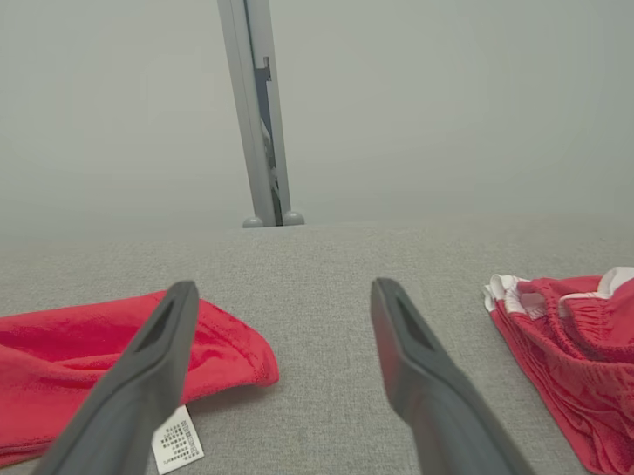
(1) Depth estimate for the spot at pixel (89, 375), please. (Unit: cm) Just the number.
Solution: 24.6
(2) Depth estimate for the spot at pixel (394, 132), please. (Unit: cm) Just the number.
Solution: 72.1
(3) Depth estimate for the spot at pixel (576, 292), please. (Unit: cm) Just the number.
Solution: 30.3
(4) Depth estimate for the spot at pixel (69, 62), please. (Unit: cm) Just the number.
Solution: 65.3
